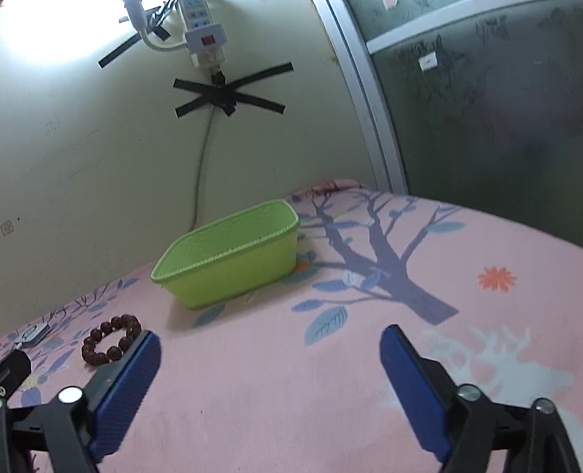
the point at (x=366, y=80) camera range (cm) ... 51.2
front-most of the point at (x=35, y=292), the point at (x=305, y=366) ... point at (x=305, y=366)
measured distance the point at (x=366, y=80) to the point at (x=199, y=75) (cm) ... 30.9
